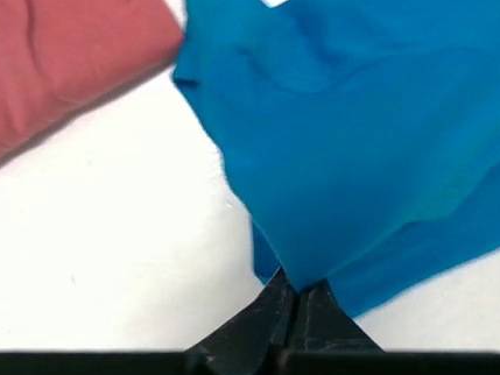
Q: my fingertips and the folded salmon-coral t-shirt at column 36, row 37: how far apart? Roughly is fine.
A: around 9 inches
